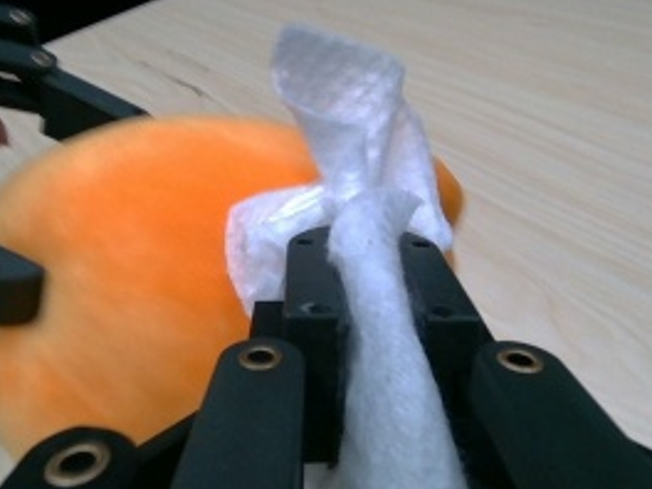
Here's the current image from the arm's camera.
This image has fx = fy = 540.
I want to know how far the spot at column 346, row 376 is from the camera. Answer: 80 mm.
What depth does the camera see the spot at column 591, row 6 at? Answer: 420 mm.
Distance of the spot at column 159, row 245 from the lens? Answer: 113 mm.
